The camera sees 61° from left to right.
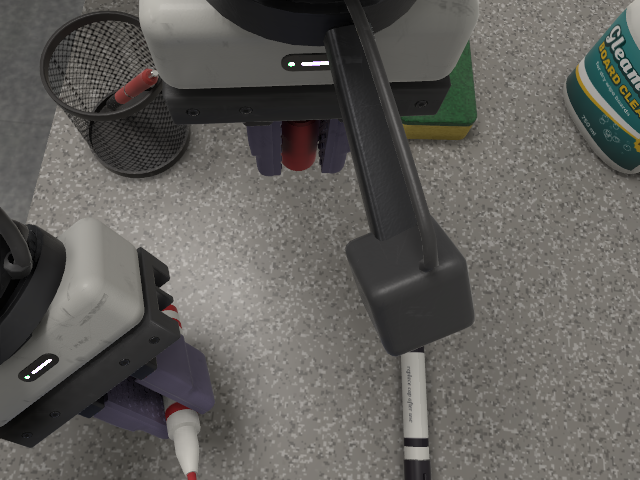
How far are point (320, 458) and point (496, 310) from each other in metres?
0.174

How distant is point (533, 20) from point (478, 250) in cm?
23.9

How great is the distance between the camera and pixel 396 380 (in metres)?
0.403

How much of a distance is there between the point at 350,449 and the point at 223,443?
0.090m

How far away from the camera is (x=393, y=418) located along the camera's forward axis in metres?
0.395

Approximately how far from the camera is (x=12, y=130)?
142.8 centimetres

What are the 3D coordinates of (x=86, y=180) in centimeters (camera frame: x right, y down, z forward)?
(-18.7, -4.8, 43.6)

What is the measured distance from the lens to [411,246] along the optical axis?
0.416 feet

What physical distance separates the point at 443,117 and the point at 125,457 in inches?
13.67

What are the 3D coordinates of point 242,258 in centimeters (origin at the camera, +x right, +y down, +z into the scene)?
(-6.1, 1.4, 42.4)

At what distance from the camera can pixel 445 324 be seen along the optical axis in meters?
0.129

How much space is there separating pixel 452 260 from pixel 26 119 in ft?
5.188

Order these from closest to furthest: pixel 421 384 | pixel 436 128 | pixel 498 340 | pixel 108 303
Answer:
pixel 108 303 → pixel 421 384 → pixel 498 340 → pixel 436 128

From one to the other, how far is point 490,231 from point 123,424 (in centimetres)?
30.8

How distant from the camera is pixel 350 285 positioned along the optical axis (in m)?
0.423

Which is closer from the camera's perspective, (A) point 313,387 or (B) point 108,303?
(B) point 108,303

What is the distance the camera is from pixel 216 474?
377mm

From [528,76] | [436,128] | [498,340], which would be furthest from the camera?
[528,76]

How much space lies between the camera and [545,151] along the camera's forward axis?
0.470 metres

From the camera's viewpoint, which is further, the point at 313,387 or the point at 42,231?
the point at 313,387

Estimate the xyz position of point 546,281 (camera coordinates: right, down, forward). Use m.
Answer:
(0.181, 0.033, 0.434)

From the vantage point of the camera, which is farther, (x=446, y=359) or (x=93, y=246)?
(x=446, y=359)

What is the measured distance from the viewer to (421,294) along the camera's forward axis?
0.398 ft
